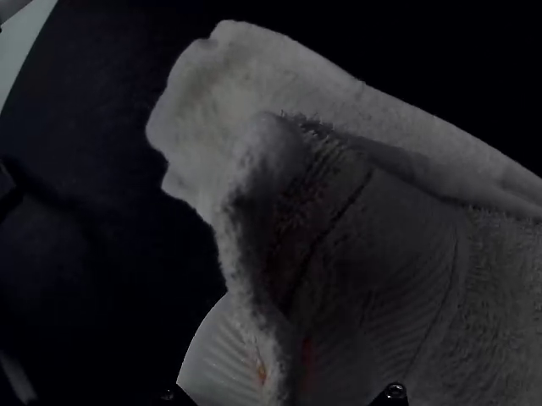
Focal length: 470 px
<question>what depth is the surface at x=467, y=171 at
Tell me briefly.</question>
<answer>Approximately 149 millimetres.</answer>
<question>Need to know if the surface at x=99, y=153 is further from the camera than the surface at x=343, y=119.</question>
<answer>Yes</answer>
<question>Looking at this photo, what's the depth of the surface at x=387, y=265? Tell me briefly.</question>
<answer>I'd estimate 153 millimetres.</answer>
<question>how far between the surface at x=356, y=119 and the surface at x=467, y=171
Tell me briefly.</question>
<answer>About 47 millimetres apart.</answer>
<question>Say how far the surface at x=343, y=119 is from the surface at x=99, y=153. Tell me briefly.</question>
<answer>My estimate is 207 millimetres.</answer>
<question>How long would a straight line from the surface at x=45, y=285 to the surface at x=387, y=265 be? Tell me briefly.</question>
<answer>My estimate is 290 millimetres.</answer>
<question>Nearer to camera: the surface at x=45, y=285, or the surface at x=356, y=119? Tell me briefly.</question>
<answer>The surface at x=356, y=119 is nearer.</answer>
